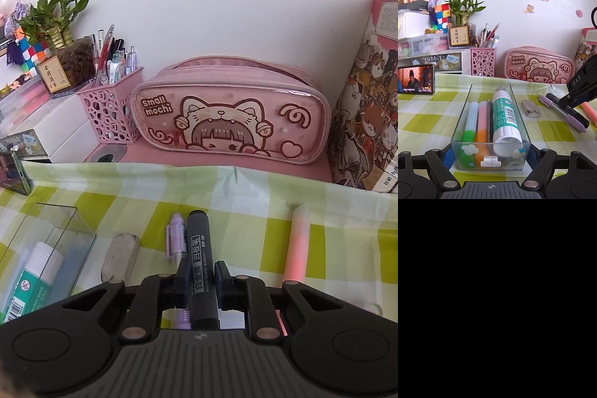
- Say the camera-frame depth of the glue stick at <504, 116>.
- 144 mm
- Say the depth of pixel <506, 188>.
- 55 mm
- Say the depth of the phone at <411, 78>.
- 297 mm
